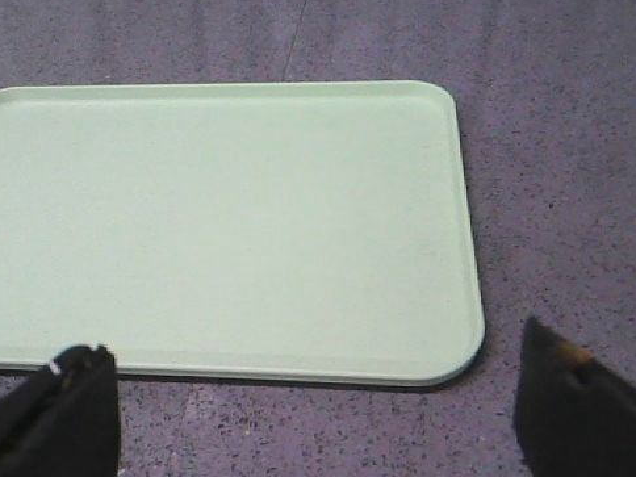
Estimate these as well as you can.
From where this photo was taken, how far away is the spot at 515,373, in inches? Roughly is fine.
The spot at 515,373 sits 12 inches from the camera.

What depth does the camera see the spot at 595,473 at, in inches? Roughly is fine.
The distance from the camera to the spot at 595,473 is 4 inches.

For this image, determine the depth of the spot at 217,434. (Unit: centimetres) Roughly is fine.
Along the camera's viewing axis, the spot at 217,434 is 29 centimetres out.

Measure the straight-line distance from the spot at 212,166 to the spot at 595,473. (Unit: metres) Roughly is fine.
The Euclidean distance from the spot at 212,166 to the spot at 595,473 measures 0.37 metres.

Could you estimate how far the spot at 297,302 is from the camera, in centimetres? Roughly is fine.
The spot at 297,302 sits 34 centimetres from the camera.

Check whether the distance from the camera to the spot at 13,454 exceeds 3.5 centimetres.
Yes

